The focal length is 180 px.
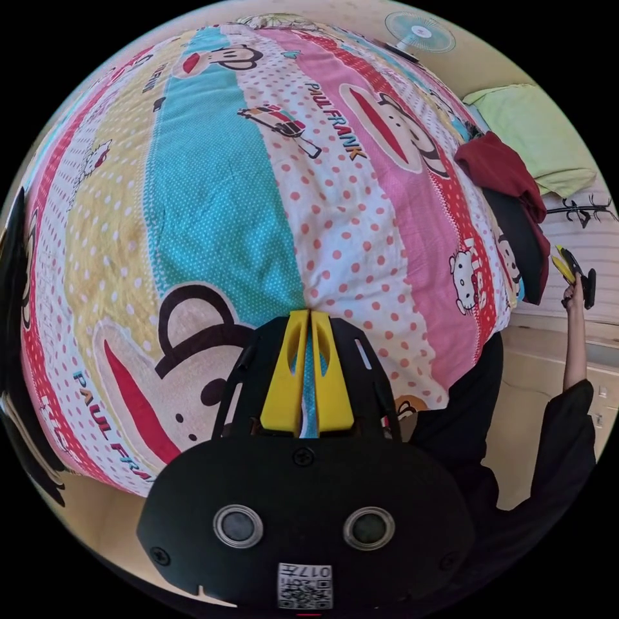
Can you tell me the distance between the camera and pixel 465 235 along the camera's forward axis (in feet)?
0.696

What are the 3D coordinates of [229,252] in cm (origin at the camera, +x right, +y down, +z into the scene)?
(-6.6, -5.0, 13.2)

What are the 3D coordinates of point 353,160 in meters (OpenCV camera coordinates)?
(0.050, -0.182, 0.164)

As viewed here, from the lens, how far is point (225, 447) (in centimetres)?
4.6

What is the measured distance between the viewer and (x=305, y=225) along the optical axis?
0.150m

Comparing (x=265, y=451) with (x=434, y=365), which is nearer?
(x=265, y=451)

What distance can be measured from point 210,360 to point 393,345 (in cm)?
16.7

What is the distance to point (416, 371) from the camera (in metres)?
0.173

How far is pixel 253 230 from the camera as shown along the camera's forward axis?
0.451ft

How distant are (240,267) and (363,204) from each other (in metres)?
0.139

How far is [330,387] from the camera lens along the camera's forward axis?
0.074m

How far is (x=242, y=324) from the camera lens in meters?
0.139

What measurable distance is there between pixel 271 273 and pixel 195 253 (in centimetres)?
6.5

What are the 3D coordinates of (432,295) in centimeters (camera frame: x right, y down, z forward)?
(14.4, -2.4, 18.6)

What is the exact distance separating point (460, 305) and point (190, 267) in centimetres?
31.5

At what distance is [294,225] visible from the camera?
5.82 inches

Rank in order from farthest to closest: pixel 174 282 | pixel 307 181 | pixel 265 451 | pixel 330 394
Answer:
pixel 307 181 > pixel 174 282 > pixel 330 394 > pixel 265 451

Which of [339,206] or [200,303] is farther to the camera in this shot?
[339,206]

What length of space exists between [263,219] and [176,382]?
0.156 m

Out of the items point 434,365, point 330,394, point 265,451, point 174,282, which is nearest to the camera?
point 265,451

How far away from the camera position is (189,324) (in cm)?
12.4

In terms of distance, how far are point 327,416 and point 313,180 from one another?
19.6 centimetres
